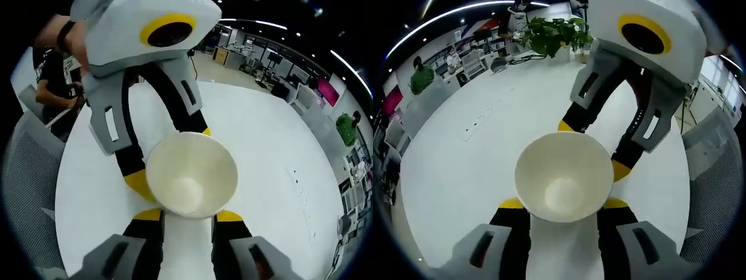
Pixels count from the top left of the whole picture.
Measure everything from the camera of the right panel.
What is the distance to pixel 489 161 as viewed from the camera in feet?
0.76

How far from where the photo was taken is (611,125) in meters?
0.28

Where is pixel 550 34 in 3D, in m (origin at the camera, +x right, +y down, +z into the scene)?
(-0.059, -0.490, 0.416)

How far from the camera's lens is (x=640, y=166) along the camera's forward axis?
205mm

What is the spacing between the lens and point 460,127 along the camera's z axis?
31.3 cm

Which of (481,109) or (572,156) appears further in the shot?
(481,109)

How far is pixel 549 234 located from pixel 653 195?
191 millimetres

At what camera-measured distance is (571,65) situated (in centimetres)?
56.7

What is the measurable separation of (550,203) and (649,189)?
196 mm

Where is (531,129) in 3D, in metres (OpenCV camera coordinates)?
(-0.074, -0.024, 0.281)

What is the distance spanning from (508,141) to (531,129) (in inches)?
2.38

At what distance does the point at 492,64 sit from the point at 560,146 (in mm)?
843

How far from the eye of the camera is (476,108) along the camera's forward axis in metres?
0.37

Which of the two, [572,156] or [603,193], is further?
[572,156]

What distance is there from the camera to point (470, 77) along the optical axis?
72.40 inches

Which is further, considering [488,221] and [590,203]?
[488,221]

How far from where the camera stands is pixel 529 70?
0.57 meters

